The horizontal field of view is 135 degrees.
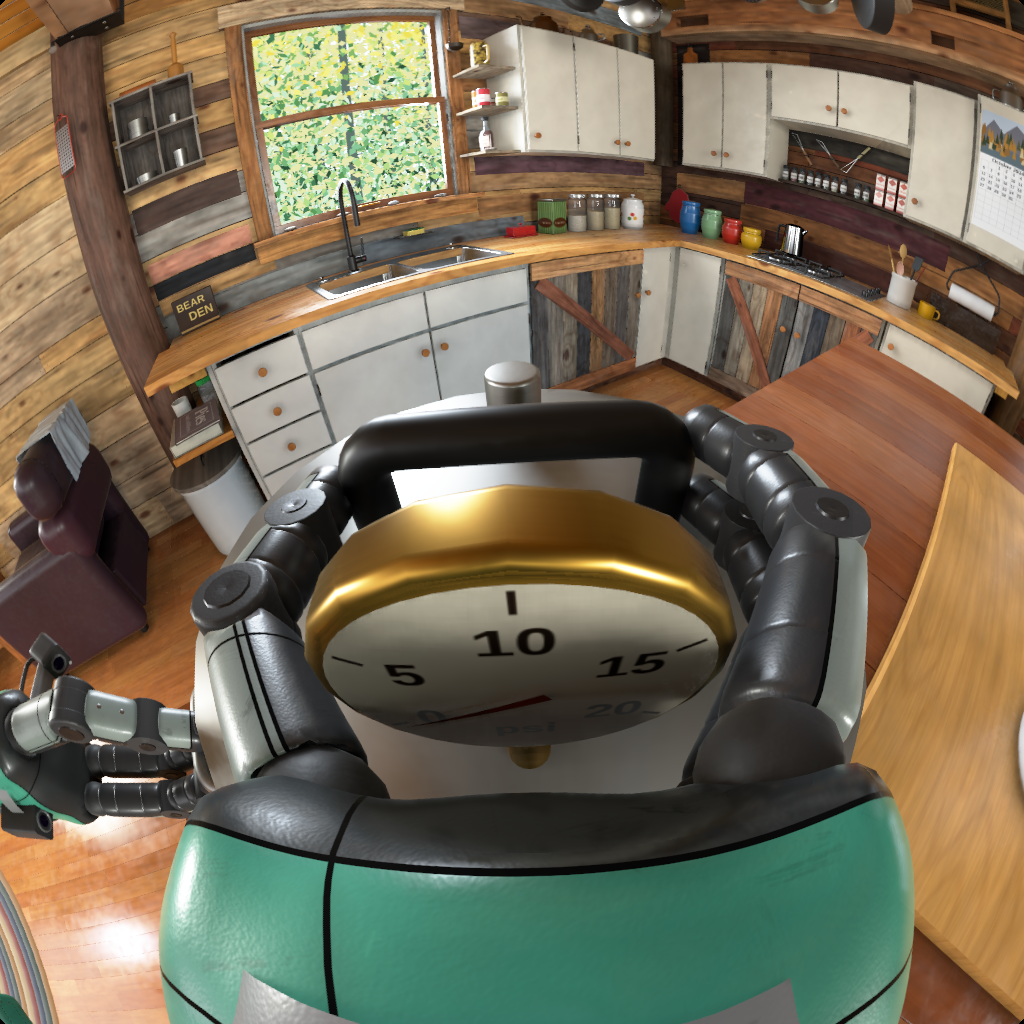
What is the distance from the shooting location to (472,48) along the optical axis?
4.019 feet

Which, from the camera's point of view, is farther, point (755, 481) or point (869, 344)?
point (869, 344)

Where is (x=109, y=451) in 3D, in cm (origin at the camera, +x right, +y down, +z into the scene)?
(-199.6, -30.0, 148.4)

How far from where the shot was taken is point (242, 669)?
59mm

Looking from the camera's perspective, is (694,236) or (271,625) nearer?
(271,625)

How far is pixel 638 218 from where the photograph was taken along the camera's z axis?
2.266 meters

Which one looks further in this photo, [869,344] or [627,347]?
[627,347]

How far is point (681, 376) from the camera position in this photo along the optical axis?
2.678 m

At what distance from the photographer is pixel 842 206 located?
1548 mm

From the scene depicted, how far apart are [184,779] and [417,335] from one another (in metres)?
1.725

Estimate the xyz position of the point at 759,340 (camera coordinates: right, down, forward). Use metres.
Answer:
(1.383, -0.958, 2.025)

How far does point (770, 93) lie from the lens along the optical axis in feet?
4.137

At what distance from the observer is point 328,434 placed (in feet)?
5.360

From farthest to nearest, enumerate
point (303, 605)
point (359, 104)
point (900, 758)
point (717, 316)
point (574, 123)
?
point (717, 316), point (574, 123), point (359, 104), point (900, 758), point (303, 605)

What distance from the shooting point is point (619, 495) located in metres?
0.145

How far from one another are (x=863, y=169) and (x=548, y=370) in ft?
7.562

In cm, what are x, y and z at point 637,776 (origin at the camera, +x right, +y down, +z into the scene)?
(3.0, 6.3, 8.7)

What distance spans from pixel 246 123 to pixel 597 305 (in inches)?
77.21

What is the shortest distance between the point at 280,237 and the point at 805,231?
2.739 m

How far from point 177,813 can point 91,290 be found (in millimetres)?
2200

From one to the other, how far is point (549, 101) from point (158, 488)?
2.821m

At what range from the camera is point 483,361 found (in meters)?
1.884

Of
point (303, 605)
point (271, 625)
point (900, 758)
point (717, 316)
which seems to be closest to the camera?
point (271, 625)
